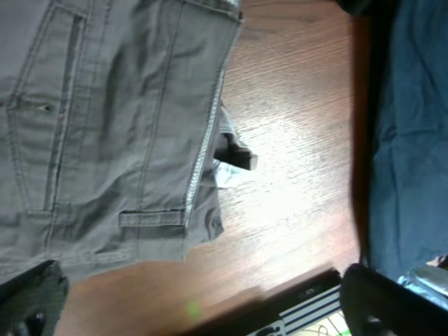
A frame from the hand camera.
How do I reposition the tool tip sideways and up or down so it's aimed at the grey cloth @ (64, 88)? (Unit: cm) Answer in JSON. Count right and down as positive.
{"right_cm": -9.7, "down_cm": -3.4}
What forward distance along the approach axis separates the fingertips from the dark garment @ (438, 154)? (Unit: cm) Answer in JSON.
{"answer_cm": 22.7}
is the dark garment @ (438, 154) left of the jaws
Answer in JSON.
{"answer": false}
